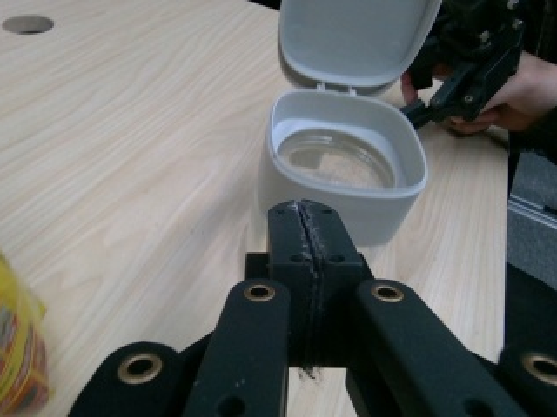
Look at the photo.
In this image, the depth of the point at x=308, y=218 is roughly 11 cm.
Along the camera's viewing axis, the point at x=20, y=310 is 14 cm out.
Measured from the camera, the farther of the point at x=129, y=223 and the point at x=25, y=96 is the point at x=25, y=96.
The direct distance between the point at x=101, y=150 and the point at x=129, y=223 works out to 8 cm.
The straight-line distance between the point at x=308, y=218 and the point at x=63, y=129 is 27 cm.
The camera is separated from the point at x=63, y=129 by 30 cm.
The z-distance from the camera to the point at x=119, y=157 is 29 cm.
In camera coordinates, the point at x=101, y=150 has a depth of 29 cm.
